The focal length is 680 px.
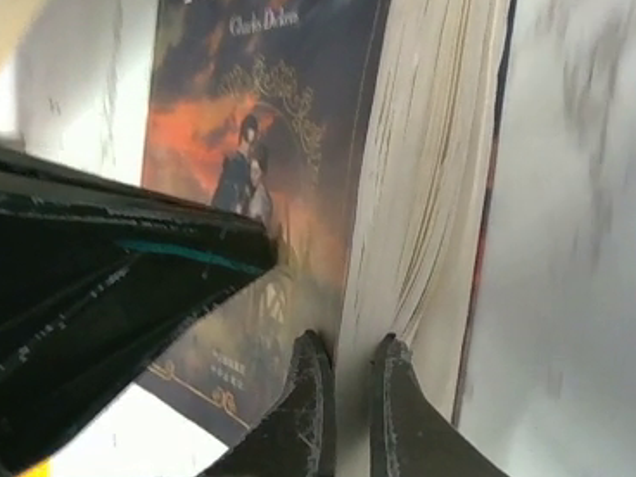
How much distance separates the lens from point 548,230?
140 mm

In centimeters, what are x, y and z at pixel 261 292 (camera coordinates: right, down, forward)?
(-1.3, 1.3, 16.6)

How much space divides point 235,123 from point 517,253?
0.282ft

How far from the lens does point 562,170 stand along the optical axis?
138mm

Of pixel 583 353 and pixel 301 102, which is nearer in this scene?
pixel 583 353

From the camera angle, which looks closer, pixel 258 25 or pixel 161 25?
pixel 258 25

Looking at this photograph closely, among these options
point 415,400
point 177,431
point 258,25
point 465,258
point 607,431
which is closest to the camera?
point 415,400

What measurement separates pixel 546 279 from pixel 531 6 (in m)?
0.060

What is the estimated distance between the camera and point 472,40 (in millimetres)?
140

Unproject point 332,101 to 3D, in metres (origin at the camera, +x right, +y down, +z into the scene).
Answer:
(0.003, -0.029, 0.146)

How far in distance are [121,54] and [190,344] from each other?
7.23 inches

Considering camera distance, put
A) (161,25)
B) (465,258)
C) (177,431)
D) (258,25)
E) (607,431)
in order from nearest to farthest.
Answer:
1. (607,431)
2. (465,258)
3. (258,25)
4. (161,25)
5. (177,431)

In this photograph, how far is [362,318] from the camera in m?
0.134

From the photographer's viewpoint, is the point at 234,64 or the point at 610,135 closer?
the point at 610,135

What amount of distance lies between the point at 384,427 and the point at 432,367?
6.1 centimetres

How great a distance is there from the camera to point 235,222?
16.8cm

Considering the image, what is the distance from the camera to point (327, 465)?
0.275 ft

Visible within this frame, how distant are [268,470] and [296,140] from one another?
0.094 metres

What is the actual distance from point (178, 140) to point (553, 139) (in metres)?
0.125

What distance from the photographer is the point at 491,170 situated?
0.153 meters

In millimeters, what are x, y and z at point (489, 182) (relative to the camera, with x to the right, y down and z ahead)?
(39, -13, 153)

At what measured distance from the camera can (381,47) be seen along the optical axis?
132 mm

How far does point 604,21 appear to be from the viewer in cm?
13.2
